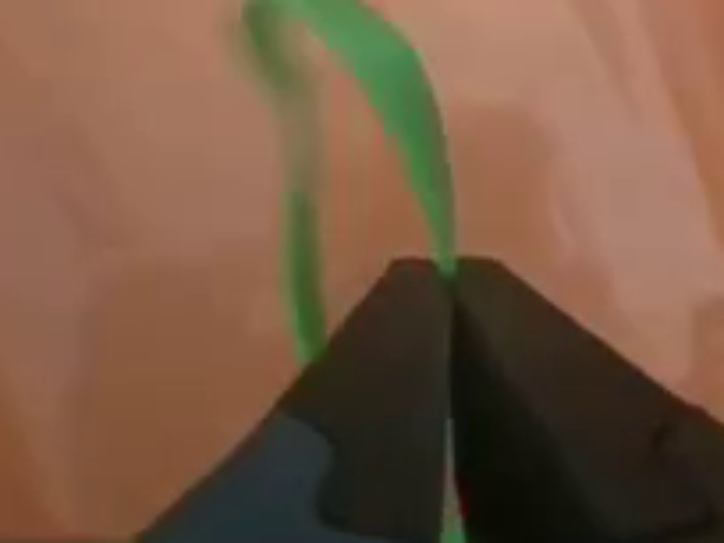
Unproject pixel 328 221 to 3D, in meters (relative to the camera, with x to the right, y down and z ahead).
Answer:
(-0.004, -0.007, 0.146)

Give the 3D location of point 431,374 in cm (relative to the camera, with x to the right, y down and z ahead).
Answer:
(0.5, 0.7, 8.3)

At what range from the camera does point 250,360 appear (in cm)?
14.7

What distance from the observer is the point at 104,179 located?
0.483 feet

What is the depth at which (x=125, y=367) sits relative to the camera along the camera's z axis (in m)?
0.148

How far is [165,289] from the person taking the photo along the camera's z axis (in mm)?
147

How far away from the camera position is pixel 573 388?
82 mm

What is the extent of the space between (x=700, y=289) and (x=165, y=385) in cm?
6.8

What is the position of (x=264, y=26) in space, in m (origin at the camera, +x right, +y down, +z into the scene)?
(-0.013, -0.031, 0.145)

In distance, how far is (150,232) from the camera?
0.147m

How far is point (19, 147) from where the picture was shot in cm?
14.8

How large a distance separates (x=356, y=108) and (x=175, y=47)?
2.5cm

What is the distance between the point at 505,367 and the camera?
3.40 inches

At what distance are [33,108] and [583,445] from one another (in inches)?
3.87

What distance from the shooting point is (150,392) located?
14.8 cm
